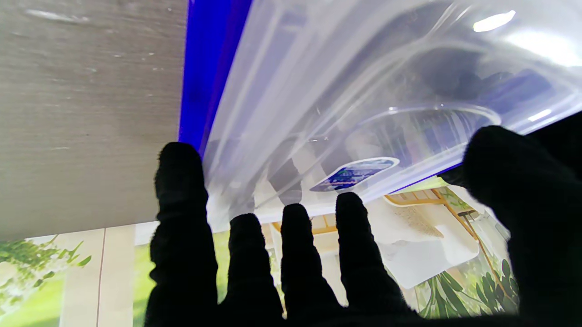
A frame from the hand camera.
distance from camera to the surface at x=102, y=28?
10.0 centimetres
What is the distance between the surface at x=52, y=26 and the surface at x=163, y=22, measured point to point?
4.0 centimetres
I need to know which of the surface at x=104, y=138 and the surface at x=52, y=26 is farther from the camera.
The surface at x=104, y=138
How far apart are the surface at x=118, y=77 and the surface at x=102, y=28 in real space, point to point?
2.9 centimetres
Estimate depth: the surface at x=163, y=22.
10.4 centimetres
The surface at x=111, y=155 — depth?
18.7 centimetres
I want to know how far the surface at x=540, y=200 is from the surface at x=104, y=138.
21.7 centimetres
